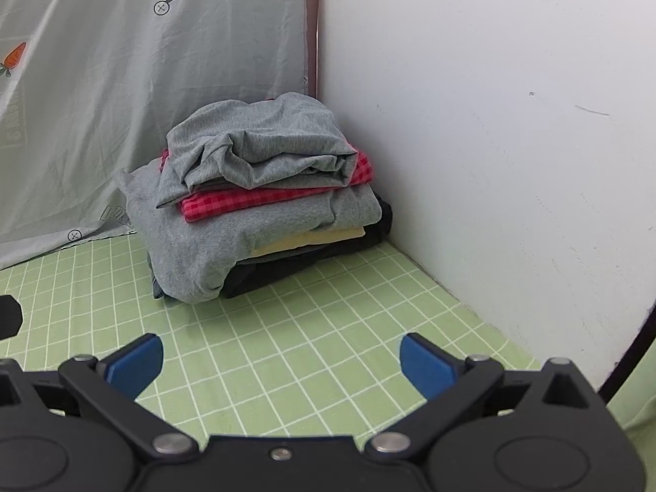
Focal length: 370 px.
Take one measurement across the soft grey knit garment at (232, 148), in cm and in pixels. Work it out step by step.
Physical size ≈ 22.2 cm
Edges: (169, 155), (343, 136)
Size in pixels = sqrt((343 - 169)^2 + (155 - 136)^2) = 175 px
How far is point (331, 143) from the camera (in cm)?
44.4
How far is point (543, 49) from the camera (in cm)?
24.8
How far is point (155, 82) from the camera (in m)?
0.56
